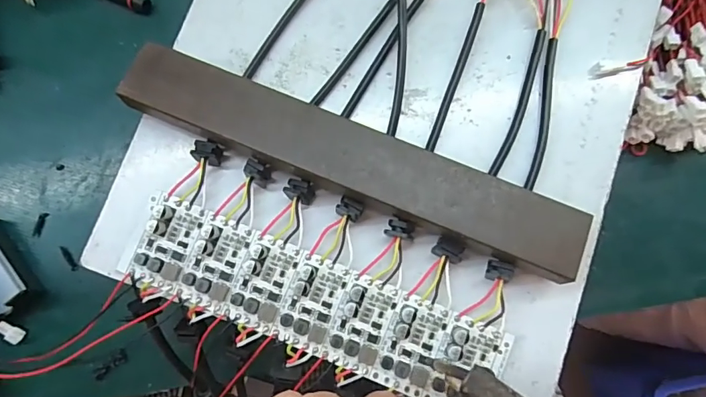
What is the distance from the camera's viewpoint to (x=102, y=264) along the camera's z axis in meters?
0.215

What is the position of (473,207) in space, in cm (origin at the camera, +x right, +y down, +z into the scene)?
(5.0, 0.4, 19.2)

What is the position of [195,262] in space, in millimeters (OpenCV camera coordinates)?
(-72, 29, 211)

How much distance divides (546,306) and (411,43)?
5.50 inches

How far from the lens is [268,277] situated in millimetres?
209

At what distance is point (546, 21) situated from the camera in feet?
0.728

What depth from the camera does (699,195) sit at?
245 millimetres

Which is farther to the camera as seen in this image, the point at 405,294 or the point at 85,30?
the point at 85,30

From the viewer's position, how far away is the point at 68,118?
26.4 centimetres

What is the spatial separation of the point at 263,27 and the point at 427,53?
0.270 feet

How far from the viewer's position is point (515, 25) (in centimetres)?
22.5

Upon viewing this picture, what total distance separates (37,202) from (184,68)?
126 mm

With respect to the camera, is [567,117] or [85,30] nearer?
[567,117]

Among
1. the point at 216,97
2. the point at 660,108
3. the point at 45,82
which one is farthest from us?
the point at 45,82

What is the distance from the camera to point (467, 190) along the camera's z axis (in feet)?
0.639

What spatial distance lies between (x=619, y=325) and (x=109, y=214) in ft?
2.620

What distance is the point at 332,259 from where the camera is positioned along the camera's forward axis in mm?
209

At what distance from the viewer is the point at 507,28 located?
0.226 m

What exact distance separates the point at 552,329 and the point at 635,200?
9.6 cm

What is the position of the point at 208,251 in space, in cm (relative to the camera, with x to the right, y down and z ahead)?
(-6.5, 2.4, 21.0)

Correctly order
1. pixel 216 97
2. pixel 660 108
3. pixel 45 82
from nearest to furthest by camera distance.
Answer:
pixel 216 97
pixel 660 108
pixel 45 82

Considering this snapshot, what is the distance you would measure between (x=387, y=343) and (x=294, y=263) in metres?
0.054

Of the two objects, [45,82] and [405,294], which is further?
[45,82]
